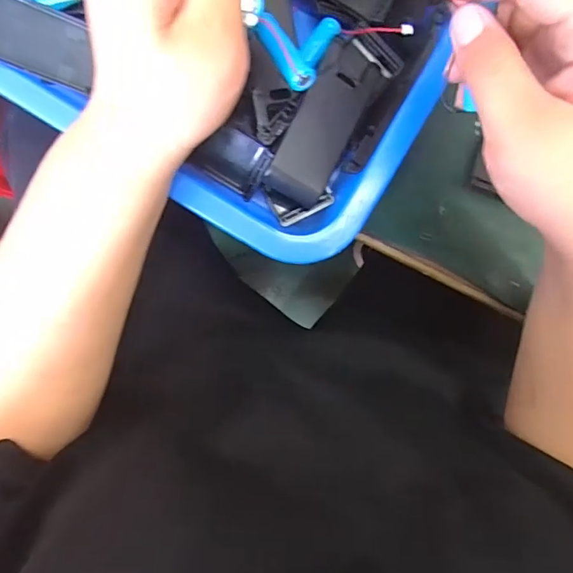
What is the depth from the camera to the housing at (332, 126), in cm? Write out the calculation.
Edge pixels: (363, 56), (286, 197)
True span across the view: about 10.1 cm
Span in the image = sqrt((363 - 286)^2 + (197 - 56)^2) = 161 px
Focal length: about 460 px
Depth = focal length * true span / span in the image = 460 * 10.1 / 161 = 28.9 cm
